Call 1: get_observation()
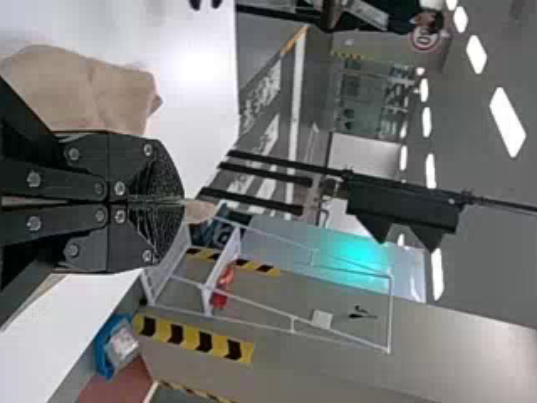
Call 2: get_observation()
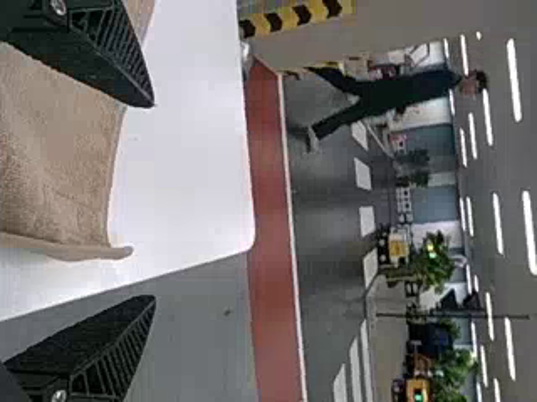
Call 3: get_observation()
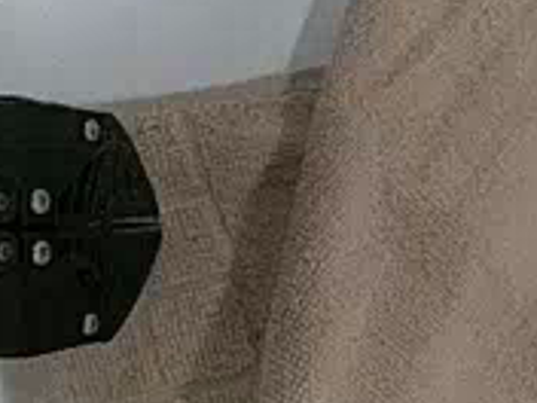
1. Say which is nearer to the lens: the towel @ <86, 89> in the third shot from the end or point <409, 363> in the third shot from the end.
the towel @ <86, 89> in the third shot from the end
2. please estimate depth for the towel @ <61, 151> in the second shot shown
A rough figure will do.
about 0.3 m
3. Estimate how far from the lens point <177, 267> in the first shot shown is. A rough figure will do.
about 2.7 m
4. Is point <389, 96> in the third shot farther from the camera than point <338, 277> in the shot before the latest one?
no
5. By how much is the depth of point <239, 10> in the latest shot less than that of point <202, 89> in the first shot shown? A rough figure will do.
0.6 m
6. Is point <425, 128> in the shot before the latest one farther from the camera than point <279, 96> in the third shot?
yes
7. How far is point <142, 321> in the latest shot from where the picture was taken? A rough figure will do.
about 0.2 m
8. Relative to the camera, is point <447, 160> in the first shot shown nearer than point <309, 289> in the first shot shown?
no
